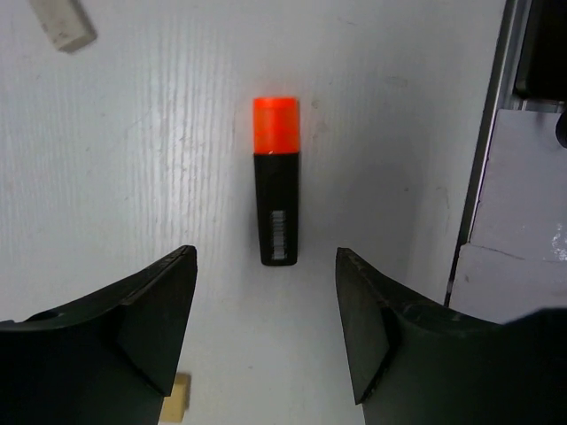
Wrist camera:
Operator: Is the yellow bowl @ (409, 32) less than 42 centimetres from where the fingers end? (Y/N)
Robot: I can't answer that: there isn't a yellow bowl in the photo.
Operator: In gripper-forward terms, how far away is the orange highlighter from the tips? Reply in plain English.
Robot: About 6.7 centimetres along the axis.
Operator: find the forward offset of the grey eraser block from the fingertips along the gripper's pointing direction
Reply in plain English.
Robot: Approximately 12.1 centimetres.
